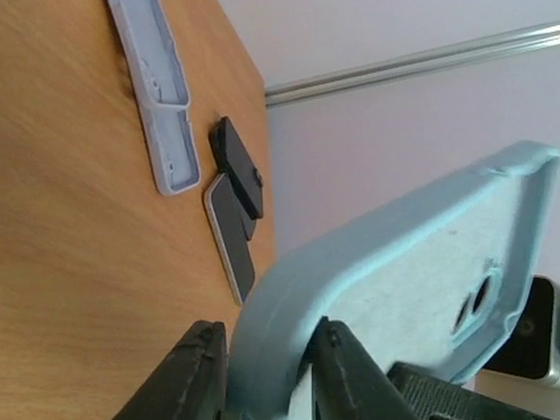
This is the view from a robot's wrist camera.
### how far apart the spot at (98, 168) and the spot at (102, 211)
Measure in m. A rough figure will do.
0.03 m

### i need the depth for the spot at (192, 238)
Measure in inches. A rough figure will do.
20 in

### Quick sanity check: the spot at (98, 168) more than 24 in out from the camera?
nope

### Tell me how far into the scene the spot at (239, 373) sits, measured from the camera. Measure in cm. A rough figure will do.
9 cm

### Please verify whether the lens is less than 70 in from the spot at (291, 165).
yep

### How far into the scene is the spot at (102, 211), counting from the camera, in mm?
366 mm

